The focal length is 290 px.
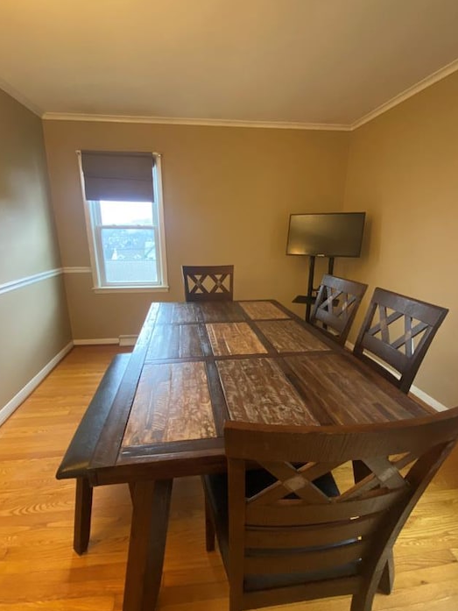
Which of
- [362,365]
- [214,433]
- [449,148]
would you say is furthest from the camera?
[449,148]

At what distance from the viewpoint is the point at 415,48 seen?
1.93 metres

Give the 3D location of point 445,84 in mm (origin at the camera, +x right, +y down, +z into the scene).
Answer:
(1507, -1534, 2151)

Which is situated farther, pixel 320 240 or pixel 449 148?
pixel 320 240

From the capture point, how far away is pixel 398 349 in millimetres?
1332

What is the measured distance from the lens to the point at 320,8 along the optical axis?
1578mm

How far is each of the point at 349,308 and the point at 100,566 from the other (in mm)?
1689

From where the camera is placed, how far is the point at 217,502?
3.04 feet

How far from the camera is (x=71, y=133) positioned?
114 inches

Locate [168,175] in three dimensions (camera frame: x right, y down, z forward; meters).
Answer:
(-0.64, -1.35, 3.11)

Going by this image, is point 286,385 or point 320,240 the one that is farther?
point 320,240

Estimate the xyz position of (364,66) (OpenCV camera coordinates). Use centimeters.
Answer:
(93, -164, 211)

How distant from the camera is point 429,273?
7.65 feet

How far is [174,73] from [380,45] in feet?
4.43

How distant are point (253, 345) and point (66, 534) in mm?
1204

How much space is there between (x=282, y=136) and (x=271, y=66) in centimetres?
114

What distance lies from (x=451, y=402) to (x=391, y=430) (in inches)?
85.8

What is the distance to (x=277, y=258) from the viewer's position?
3483 mm

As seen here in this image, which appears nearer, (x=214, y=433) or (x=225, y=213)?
(x=214, y=433)

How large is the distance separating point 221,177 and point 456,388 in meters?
2.83

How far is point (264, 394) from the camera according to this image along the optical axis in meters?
1.01

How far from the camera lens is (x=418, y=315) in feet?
4.17

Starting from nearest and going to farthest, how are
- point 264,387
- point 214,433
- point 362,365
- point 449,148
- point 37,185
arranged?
point 214,433 < point 264,387 < point 362,365 < point 449,148 < point 37,185
